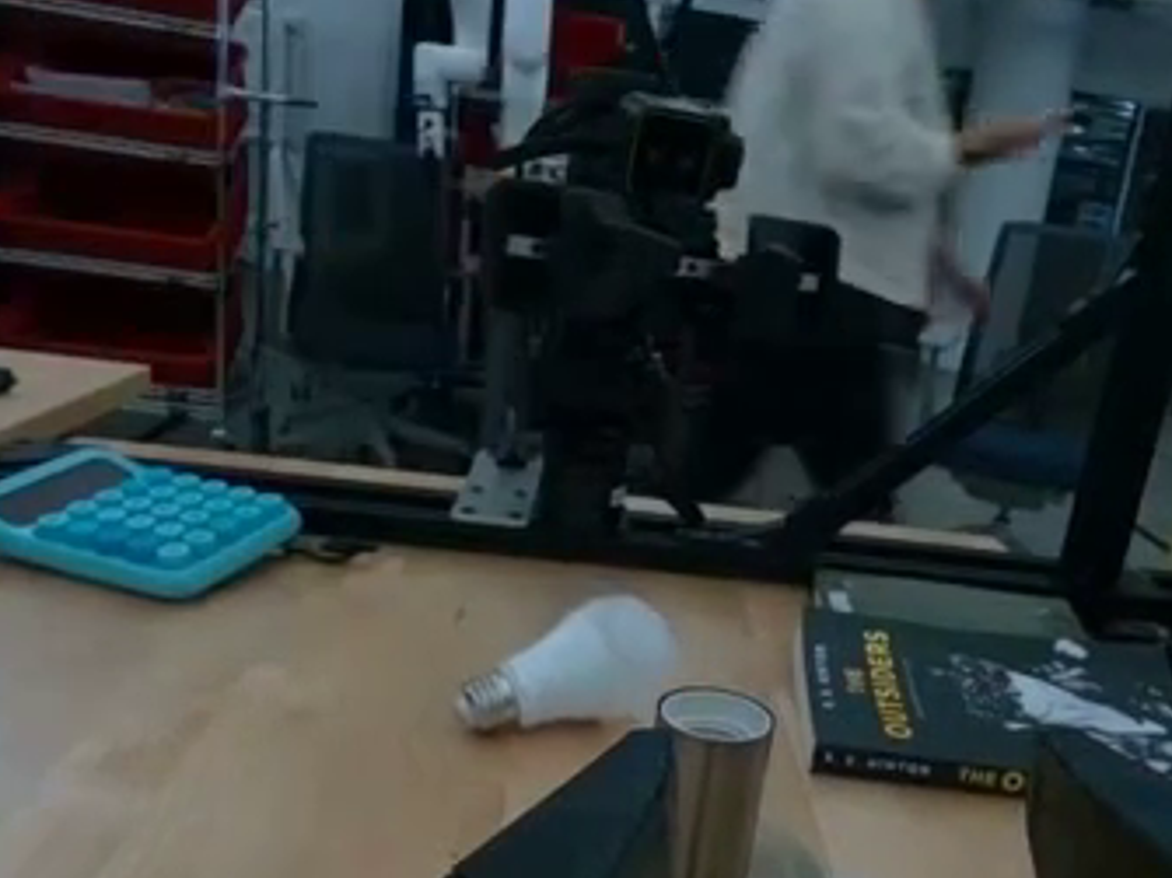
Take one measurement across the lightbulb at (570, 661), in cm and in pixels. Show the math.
Actual span: about 8.1 cm
Edge pixels: (498, 669), (672, 652)
Span in pixels = sqrt((672 - 498)^2 + (669 - 652)^2) = 175 px
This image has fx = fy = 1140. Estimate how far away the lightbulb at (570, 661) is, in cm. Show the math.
Depth = focal length * actual span / span in pixels = 1140 * 8.1 / 175 = 52.8 cm
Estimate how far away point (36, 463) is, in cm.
70.8
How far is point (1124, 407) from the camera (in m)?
0.775
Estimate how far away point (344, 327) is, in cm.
283.9
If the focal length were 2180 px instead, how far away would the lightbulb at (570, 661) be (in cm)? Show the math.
Depth = focal length * actual span / span in pixels = 2180 * 8.1 / 175 = 100.9 cm
